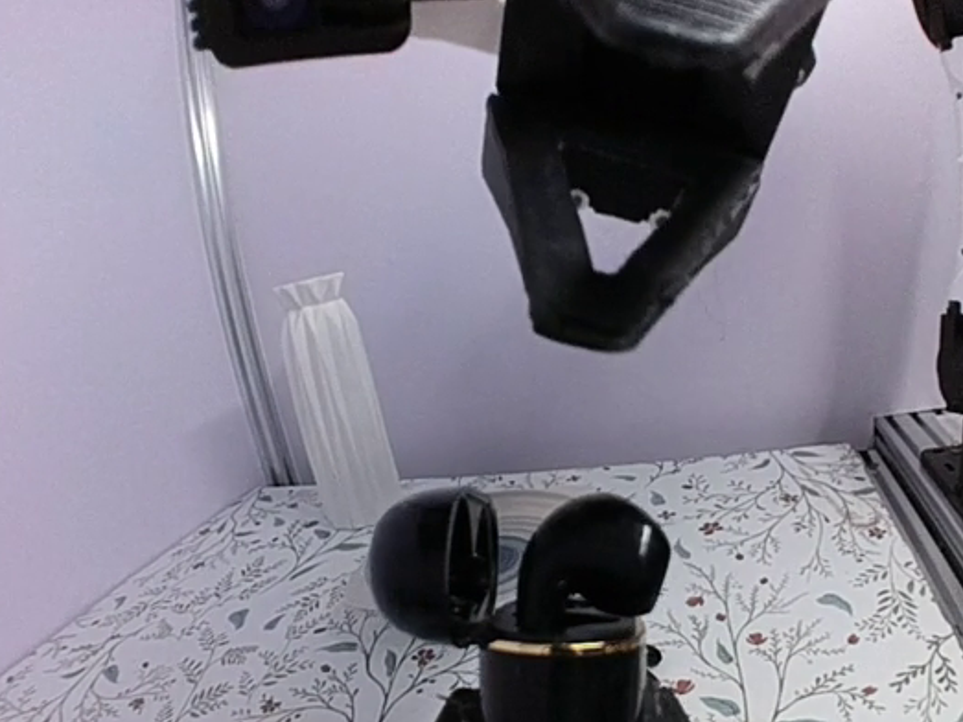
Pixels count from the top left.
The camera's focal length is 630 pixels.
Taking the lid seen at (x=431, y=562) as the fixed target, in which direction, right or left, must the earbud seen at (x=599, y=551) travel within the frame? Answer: left
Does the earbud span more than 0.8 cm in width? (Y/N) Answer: Y
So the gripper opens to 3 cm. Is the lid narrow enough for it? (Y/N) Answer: Y
